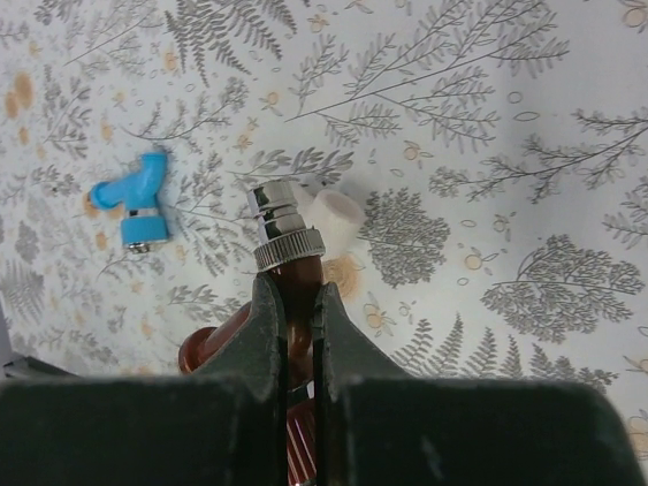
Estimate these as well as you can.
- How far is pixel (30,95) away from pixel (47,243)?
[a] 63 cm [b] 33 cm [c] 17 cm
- c
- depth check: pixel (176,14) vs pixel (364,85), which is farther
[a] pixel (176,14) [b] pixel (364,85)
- a
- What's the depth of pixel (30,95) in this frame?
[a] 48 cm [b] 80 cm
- a
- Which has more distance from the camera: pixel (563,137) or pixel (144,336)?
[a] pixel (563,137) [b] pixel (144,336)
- b
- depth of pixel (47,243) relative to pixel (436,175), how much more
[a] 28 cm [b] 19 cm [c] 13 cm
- a
